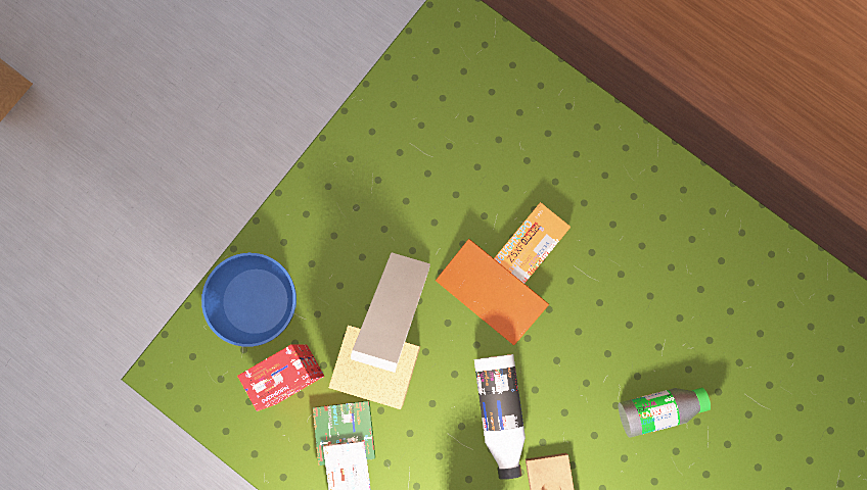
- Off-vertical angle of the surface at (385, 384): 90 deg
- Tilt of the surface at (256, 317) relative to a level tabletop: 0 deg
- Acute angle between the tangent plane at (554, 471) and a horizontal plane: 0 deg
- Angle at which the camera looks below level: 83 deg
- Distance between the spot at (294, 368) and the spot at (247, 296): 171mm
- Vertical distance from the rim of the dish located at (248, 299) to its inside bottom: 40mm
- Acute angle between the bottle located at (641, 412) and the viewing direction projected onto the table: 77 deg
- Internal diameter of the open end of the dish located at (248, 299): 115mm
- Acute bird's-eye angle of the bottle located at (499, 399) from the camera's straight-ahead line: 6 deg
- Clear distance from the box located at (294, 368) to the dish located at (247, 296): 24mm
